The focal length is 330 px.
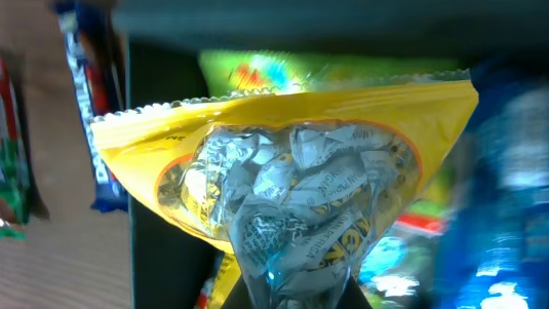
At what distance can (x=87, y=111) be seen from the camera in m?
0.218

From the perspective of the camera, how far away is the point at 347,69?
0.168m

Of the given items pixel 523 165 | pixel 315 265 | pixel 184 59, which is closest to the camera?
pixel 315 265

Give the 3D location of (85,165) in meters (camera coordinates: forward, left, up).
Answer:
(0.259, 0.143, -0.009)

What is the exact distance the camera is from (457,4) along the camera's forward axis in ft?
0.319

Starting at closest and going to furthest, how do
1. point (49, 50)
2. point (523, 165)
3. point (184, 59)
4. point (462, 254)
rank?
point (523, 165)
point (462, 254)
point (184, 59)
point (49, 50)

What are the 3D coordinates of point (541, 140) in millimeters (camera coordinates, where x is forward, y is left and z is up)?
(126, -106, 6)

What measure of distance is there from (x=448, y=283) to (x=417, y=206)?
0.039 meters

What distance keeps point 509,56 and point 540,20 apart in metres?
0.037

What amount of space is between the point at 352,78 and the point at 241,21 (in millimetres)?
72

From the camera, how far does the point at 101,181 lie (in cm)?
22.6

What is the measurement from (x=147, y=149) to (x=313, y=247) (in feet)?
0.193

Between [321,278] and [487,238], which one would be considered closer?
[321,278]

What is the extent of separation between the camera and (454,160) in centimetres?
15.6

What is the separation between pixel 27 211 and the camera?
272mm

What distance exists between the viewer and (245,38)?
0.442 ft

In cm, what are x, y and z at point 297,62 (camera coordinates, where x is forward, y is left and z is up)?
(17.2, -1.2, 4.8)

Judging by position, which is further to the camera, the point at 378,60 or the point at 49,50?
the point at 49,50

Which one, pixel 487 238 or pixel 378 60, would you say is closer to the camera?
pixel 487 238

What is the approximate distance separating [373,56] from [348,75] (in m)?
0.016

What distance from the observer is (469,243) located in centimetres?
14.7

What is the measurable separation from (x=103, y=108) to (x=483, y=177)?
0.219 m

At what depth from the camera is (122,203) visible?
8.95 inches
